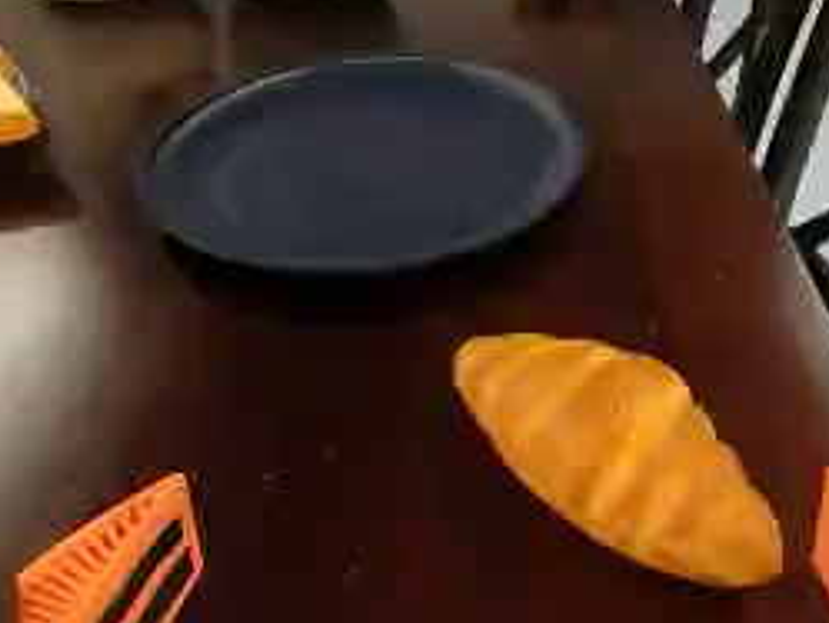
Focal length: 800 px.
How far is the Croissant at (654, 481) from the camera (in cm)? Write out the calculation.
Real size ≈ 12.7 cm
Endpoints: (507, 334), (757, 584)
Apparent size = √((757 − 507)² + (584 − 334)²) = 354 px
Distance = focal length × real size ÷ apparent size = 800 × 12.7 ÷ 354 = 28.7 cm
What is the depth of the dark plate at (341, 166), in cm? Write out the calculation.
Real size ≈ 25.0 cm
Endpoints: (144, 166), (580, 166)
Apparent size = 580 − 144 = 436 px
Distance = focal length × real size ÷ apparent size = 800 × 25.0 ÷ 436 = 45.9 cm
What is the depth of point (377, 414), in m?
0.328
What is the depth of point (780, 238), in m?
0.419
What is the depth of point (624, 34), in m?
0.626
